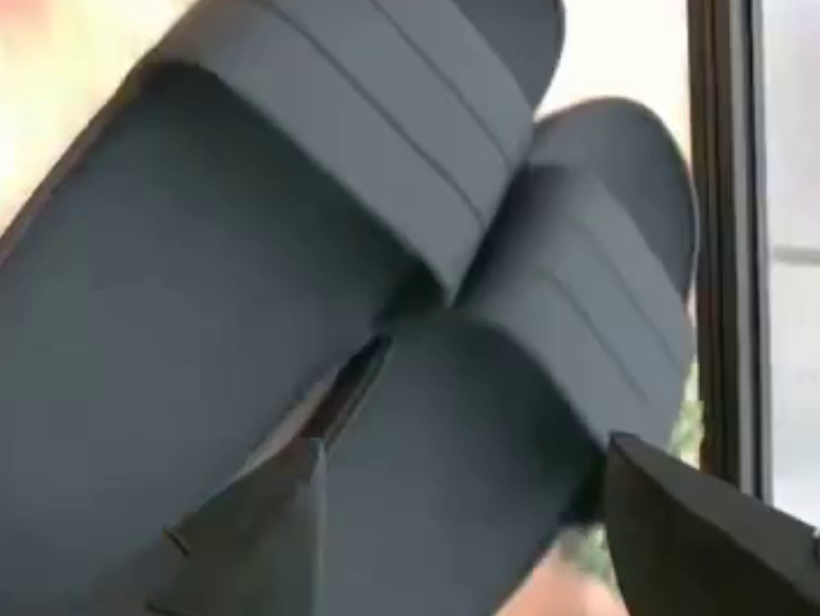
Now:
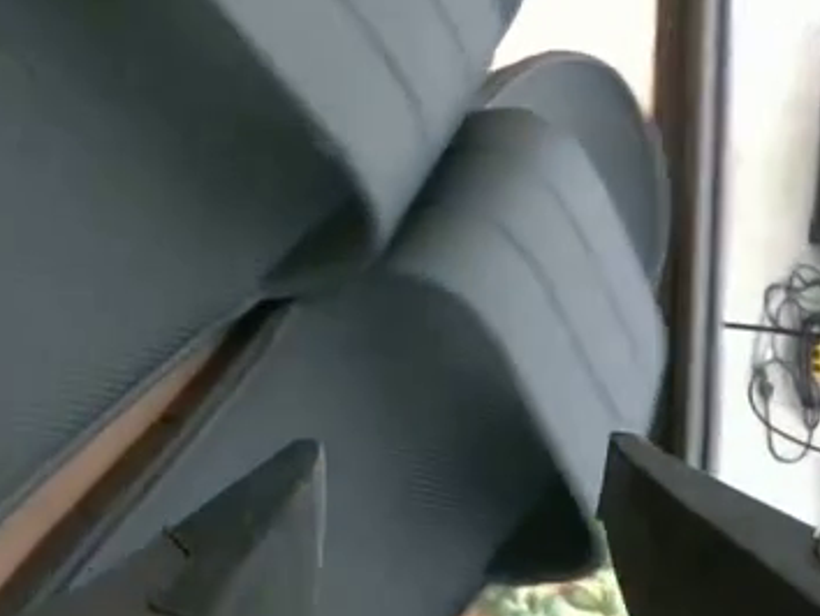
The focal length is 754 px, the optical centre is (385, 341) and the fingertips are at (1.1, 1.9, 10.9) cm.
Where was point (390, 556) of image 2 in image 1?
[480, 510]
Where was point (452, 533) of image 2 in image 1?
[525, 498]
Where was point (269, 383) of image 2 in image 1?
[382, 399]
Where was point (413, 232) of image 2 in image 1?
[475, 283]
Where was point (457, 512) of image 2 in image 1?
[527, 484]
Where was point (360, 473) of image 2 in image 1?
[447, 461]
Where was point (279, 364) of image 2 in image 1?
[387, 385]
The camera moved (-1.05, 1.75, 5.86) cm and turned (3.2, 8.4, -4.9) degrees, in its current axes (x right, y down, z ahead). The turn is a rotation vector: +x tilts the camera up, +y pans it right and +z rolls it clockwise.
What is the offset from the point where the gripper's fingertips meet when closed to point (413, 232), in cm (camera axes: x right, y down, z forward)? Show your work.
In image 1: (475, 283)
Lens distortion: small
Without the rotation = (475, 283) rotated by (-3.2, -8.4, 4.9) degrees = (367, 329)
Disparity in y = 329 − 232 = 97 px
Pixels from centre = 329 − 341 = -12 px
Depth = (focal length × move down − pixels from centre × move ahead) / disparity = (754 × 1.75 − (-12) × 5.86) / 97 = (1319.5 − (-70.32)) / 97 = 1389.82 / 97 = 14.3 cm
Right of the camera = (x − centre x) × depth / focal length = (413 − 385) × 14.3 / 754 = 0.5 cm
Down from the camera = (y − centre y) × depth / focal length = (232 − 341) × 14.3 / 754 = -2.1 cm
Offset = (right, down, depth) − fingertips = (0.5, -2.1, 14.3) − (1.1, 1.9, 10.9) = (-0.6, -4.0, 3.4) cm
Between the fingers? no
